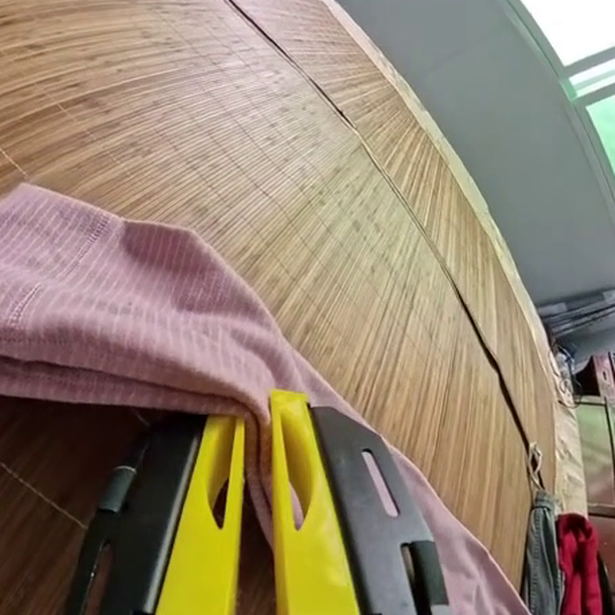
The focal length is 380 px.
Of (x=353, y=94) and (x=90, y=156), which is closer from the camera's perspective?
(x=90, y=156)

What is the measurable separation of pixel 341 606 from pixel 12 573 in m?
0.17

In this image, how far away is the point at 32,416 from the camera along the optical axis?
0.16m

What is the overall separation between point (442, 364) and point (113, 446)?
51.6cm

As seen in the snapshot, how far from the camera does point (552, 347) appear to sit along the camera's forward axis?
6.809 ft

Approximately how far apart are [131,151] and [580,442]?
86.70 inches

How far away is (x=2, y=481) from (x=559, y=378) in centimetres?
221.0

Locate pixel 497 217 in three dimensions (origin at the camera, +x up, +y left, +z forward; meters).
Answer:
(0.570, -1.114, 2.139)

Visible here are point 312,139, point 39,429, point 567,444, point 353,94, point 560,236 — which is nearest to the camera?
point 39,429

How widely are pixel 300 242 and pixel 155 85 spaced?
8.78 inches

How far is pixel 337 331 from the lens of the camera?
39.7 cm

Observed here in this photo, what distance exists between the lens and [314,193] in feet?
1.54

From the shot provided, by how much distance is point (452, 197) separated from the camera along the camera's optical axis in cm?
110.3

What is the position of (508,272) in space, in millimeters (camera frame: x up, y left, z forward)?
(168, -784, 1419)

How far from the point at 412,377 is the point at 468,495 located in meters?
0.24

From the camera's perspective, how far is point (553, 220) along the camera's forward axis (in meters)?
2.05

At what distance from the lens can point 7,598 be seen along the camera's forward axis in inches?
4.19

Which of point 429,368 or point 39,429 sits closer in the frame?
point 39,429

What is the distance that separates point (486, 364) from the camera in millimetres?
791

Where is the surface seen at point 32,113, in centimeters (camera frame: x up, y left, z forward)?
(16.3, 19.7, 22.9)

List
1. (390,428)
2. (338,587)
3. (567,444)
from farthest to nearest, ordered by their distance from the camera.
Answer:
1. (567,444)
2. (390,428)
3. (338,587)

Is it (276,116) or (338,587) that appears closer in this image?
(338,587)

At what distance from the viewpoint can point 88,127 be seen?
26.3 cm
